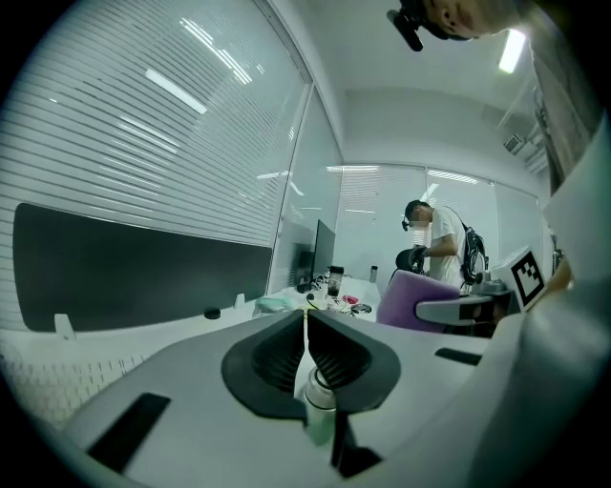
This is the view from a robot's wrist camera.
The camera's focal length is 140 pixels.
Operator: Depth to the spot at [253, 154], please. Report lengths in cm. Round it. Answer in a sentence.
Robot: From the viewpoint of this photo, the spot at [253, 154] is 54 cm away.
Operator: Is it the case that the spot at [308, 190] is closer to the camera than the spot at [200, 294]? True or false?
Robot: False.
Operator: In this picture, how far from the camera is the spot at [272, 199]? Report lengths in cm. Round it. Answer in a sentence.
Robot: In camera coordinates, the spot at [272, 199] has a depth of 70 cm.
Operator: Which is the closer of the two, the spot at [263, 245] or the spot at [231, 227]? Answer in a sentence.
Robot: Between the spot at [263, 245] and the spot at [231, 227], the one that comes first in depth is the spot at [231, 227].
